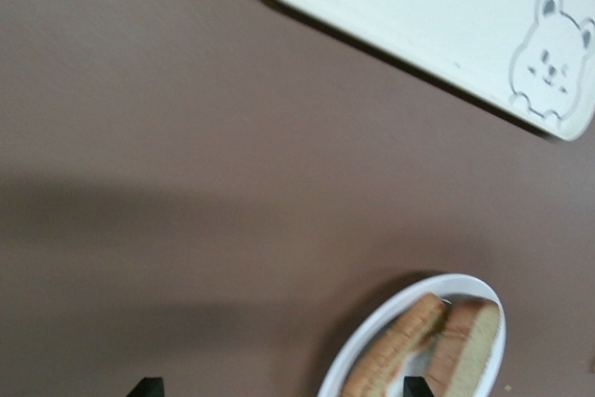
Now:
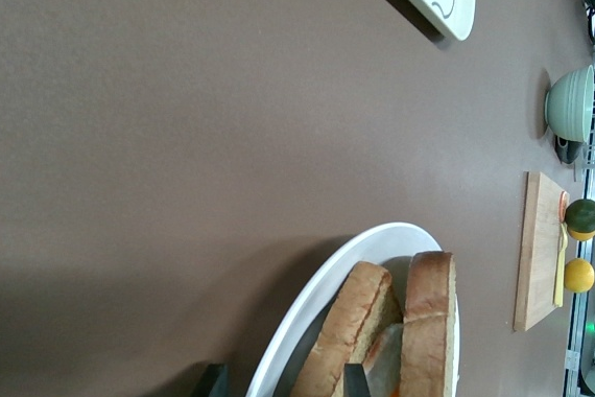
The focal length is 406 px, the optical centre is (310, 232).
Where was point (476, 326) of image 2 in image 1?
[540, 354]
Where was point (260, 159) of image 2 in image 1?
[384, 226]
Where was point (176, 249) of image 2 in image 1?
[332, 267]
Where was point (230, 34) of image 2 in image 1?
[382, 164]
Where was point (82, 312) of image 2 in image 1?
[290, 288]
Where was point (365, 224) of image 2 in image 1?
[446, 265]
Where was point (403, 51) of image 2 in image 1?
[509, 151]
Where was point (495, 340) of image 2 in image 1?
[562, 371]
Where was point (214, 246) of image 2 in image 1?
[349, 267]
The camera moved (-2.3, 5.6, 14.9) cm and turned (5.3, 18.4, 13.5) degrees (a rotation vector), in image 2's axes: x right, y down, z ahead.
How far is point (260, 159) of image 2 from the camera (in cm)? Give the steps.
Match in image 1: (384, 226)
Lens distortion: small
Without the rotation = (384, 226) rotated by (-5.3, -18.4, -13.5) degrees = (255, 262)
Shift in y = 262 - 159 = 103 px
Pixels from centre = 262 - 232 = 30 px
Depth = (focal length * move down - pixels from centre * move ahead) / shift = (406 * 5.6 - 30 * 14.9) / 103 = (2273.6 - 447) / 103 = 1826.6 / 103 = 17.7 cm
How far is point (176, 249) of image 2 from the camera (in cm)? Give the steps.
Match in image 1: (332, 267)
Lens distortion: small
Without the rotation = (332, 267) rotated by (-5.3, -18.4, -13.5) degrees = (212, 316)
Shift in y = 316 - 249 = 67 px
Pixels from centre = 316 - 232 = 84 px
Depth = (focal length * move down - pixels from centre * move ahead) / shift = (406 * 5.6 - 84 * 14.9) / 67 = (2273.6 - 1251.6) / 67 = 1022 / 67 = 15.3 cm
